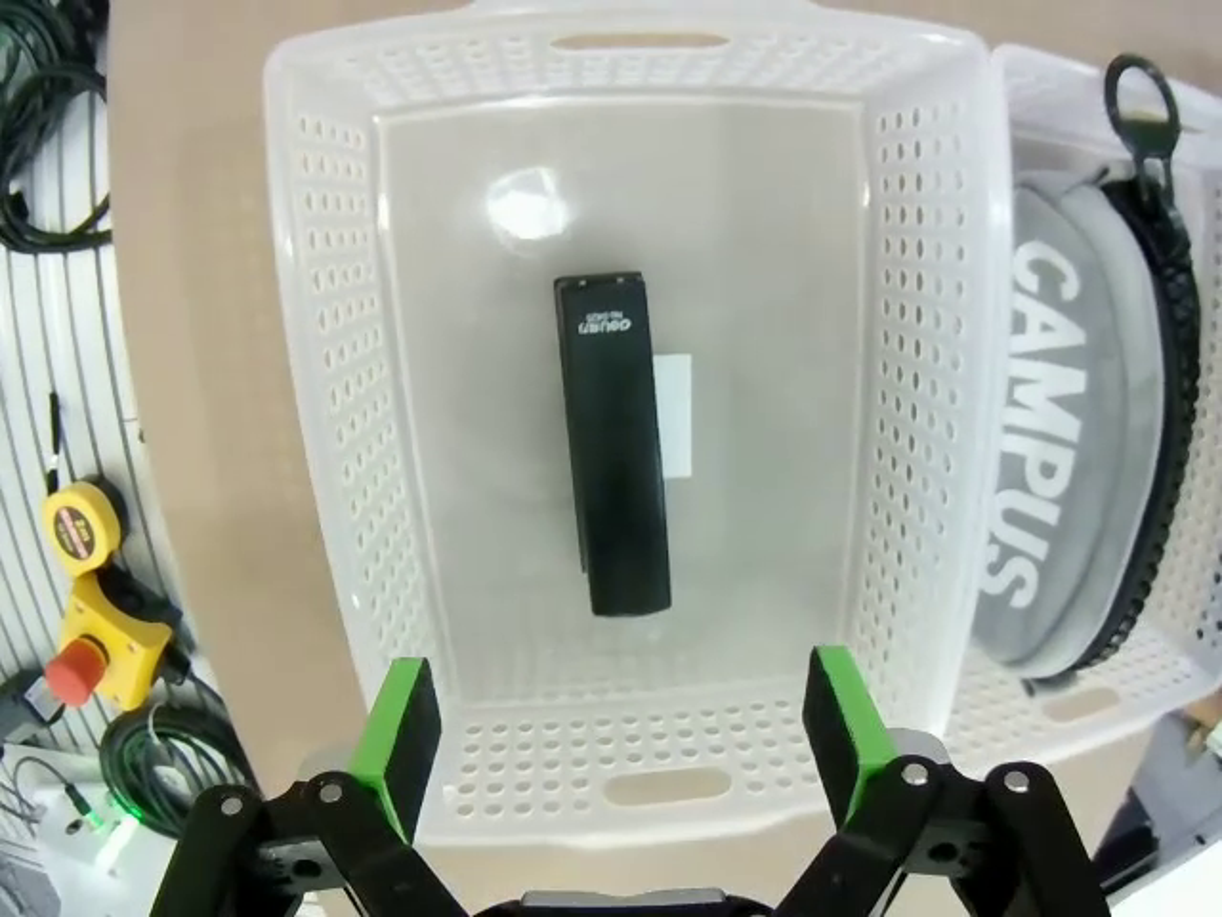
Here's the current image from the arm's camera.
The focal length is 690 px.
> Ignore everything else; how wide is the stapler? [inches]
1.2 inches.
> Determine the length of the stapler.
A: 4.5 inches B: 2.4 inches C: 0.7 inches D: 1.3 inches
A
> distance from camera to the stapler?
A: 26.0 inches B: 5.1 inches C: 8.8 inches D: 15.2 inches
C
